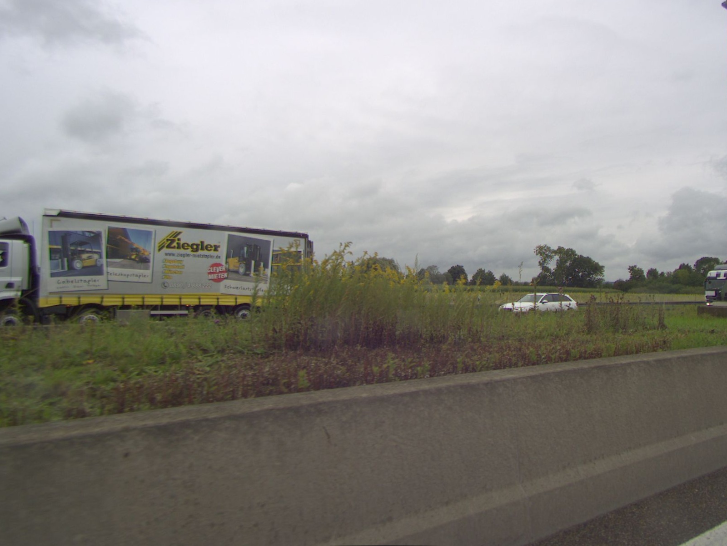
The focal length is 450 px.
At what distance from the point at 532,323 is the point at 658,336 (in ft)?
4.29

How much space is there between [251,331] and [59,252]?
13686mm

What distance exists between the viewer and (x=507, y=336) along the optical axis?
4488 mm

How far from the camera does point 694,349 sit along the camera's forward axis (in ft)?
12.0

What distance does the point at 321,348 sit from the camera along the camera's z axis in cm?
377

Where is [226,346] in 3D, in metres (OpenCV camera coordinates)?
(-1.09, 0.56, 3.64)

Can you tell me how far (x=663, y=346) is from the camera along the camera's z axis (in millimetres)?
4147

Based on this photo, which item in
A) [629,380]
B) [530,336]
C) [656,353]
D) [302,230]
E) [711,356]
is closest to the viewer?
[629,380]

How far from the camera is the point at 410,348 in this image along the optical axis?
12.4 feet

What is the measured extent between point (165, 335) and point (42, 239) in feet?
45.3

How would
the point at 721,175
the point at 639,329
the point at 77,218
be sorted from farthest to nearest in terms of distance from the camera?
the point at 77,218 → the point at 721,175 → the point at 639,329

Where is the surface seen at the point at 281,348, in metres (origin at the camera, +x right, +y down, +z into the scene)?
(-0.67, 0.59, 3.71)

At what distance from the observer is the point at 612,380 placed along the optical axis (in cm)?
315

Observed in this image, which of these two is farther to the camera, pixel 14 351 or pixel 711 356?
pixel 711 356

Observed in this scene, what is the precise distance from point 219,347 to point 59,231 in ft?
47.3

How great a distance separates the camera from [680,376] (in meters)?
3.53

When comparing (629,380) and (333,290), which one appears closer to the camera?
(629,380)

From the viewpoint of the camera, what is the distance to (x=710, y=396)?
371 cm

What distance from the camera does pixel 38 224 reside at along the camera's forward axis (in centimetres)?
1492

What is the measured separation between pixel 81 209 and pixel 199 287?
442 cm

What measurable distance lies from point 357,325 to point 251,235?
14.7m

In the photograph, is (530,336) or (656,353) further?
(530,336)

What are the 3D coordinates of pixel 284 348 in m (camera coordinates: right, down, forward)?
(-0.64, 0.59, 3.69)
